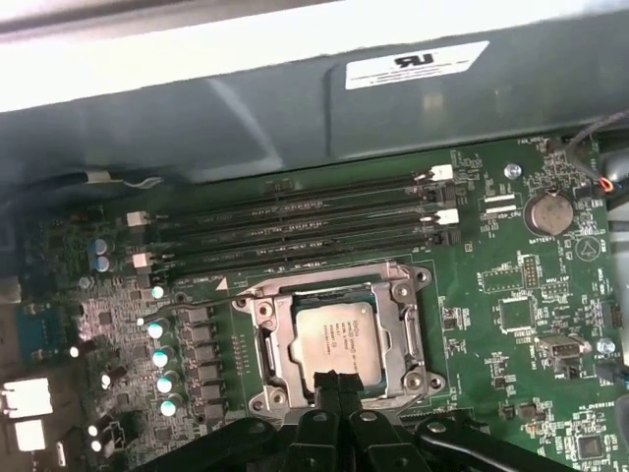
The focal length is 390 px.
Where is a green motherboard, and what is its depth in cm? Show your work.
Location: (510, 324)
Edge pixels: (64, 328), (615, 301)
Apparent size = sqrt((615 - 64)^2 + (328 - 301)^2) = 552 px
True size ≈ 29.5 cm
Depth = focal length * true size / apparent size = 390 * 29.5 / 552 = 20.8 cm
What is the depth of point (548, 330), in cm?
20.2
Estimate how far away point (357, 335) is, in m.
0.197
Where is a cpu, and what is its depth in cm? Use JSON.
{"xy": [334, 338], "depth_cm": 19.8}
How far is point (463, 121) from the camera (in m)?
0.154
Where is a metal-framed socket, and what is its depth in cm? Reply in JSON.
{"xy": [267, 347], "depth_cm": 20.4}
